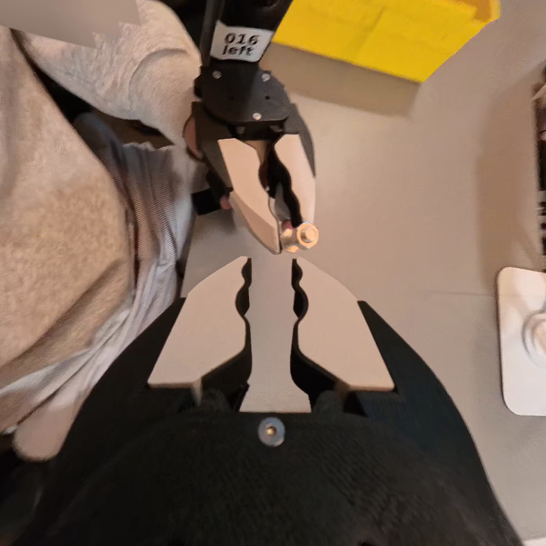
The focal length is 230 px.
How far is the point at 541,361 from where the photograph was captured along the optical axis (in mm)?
359

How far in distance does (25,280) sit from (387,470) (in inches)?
10.71

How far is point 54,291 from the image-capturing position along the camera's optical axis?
8.28 inches

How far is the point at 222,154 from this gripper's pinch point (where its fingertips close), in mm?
91

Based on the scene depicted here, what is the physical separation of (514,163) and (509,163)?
0.043 ft

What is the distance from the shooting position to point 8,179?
192mm

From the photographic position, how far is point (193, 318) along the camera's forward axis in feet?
0.277

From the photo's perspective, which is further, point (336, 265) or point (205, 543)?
point (336, 265)

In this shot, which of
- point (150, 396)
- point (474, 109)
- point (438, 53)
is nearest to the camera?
point (150, 396)

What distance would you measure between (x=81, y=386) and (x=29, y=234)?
0.194m

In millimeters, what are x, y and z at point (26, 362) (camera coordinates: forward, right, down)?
(220, -236, 85)

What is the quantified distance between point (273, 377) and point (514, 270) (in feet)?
1.418

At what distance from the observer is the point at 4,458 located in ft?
0.939

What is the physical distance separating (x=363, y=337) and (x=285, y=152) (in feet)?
0.529

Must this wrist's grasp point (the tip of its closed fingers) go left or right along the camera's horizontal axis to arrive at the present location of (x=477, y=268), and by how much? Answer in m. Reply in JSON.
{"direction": "right", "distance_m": 0.332}

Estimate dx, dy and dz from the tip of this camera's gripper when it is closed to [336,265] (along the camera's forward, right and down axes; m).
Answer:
(0.175, 0.089, -0.003)

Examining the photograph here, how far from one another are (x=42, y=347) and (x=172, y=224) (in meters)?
0.209

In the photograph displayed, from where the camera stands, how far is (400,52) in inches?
13.58

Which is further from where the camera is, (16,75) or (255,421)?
(16,75)

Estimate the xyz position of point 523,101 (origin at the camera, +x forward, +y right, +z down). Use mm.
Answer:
(444, 486, -332)

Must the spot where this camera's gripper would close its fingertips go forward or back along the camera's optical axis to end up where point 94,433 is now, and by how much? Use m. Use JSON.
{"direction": "back", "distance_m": 0.093}

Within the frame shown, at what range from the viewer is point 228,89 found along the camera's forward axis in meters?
0.177

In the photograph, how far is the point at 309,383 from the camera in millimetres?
73

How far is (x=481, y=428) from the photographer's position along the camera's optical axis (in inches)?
13.06

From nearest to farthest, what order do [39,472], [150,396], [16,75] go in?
[150,396] < [16,75] < [39,472]

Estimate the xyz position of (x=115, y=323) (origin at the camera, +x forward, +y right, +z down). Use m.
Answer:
(0.289, -0.199, 0.063)
